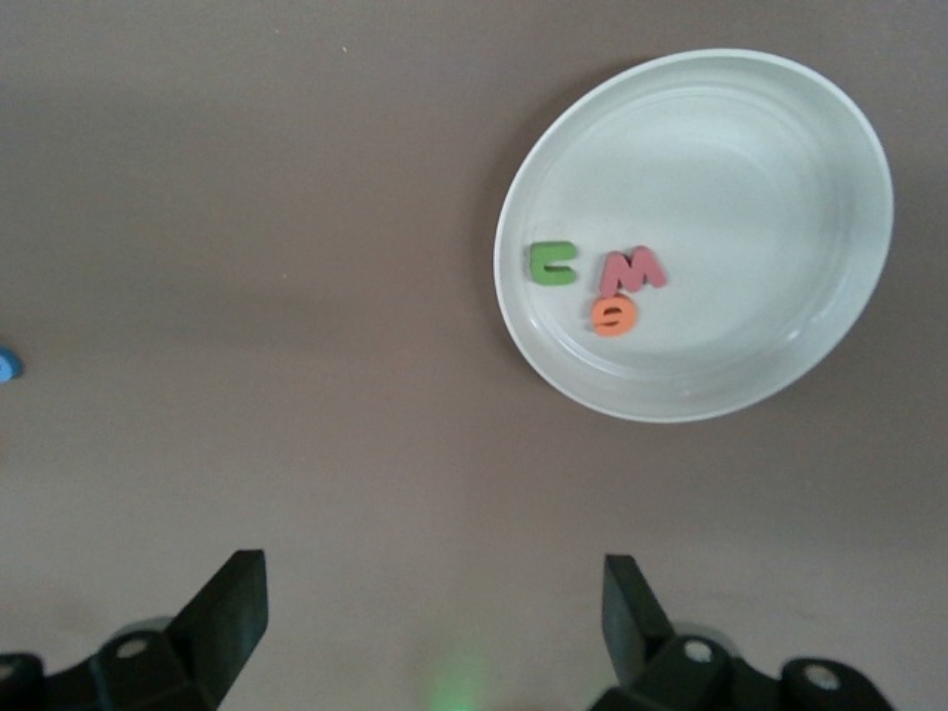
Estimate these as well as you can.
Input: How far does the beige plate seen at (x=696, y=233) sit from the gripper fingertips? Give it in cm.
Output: 23.1
